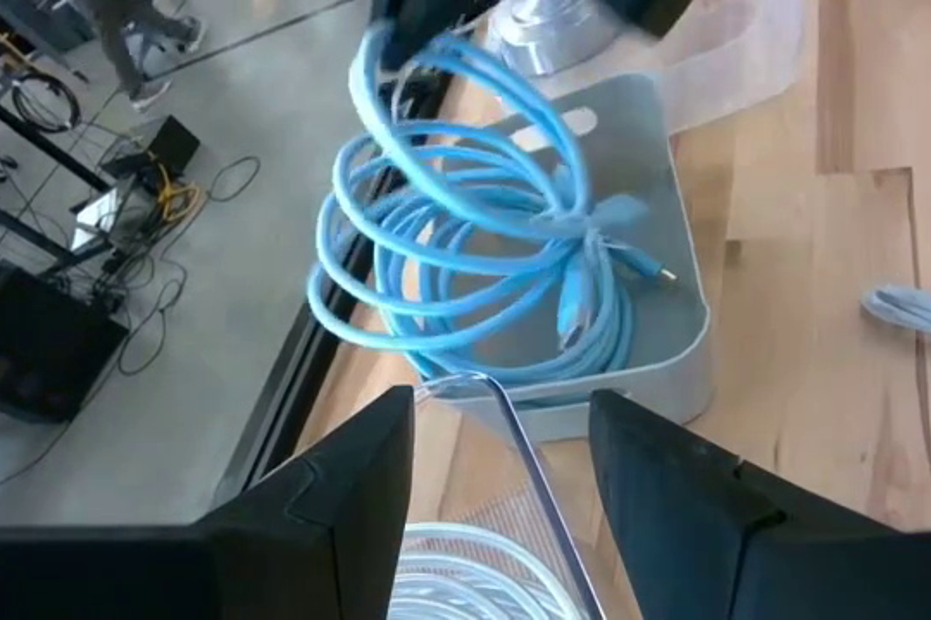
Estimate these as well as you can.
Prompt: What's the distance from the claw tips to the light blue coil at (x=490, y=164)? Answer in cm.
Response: 22

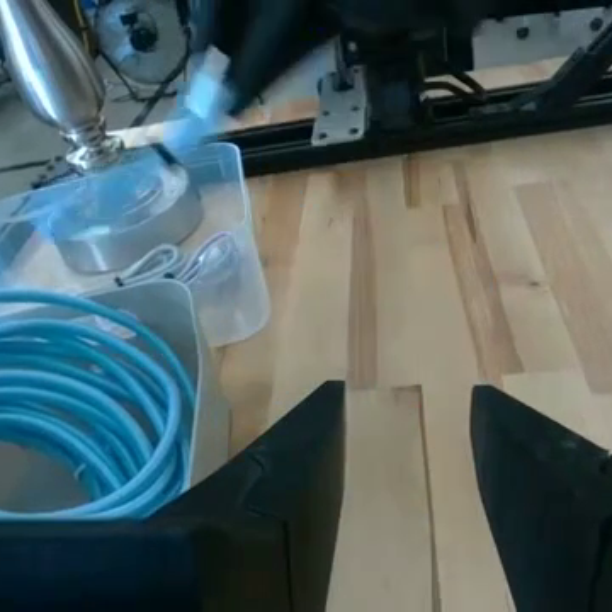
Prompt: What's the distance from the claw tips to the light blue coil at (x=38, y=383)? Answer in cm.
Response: 21

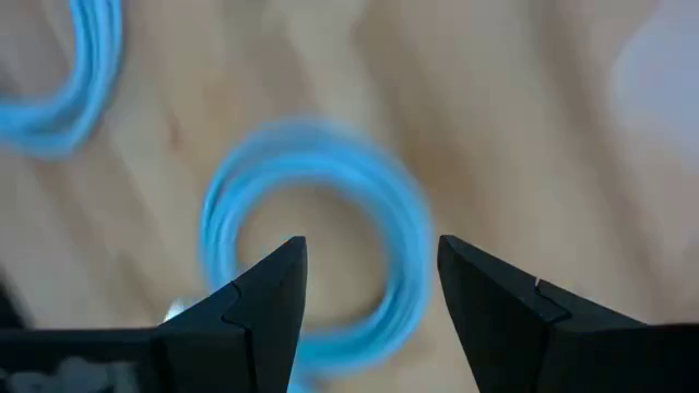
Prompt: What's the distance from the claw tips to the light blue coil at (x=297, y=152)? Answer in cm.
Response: 11

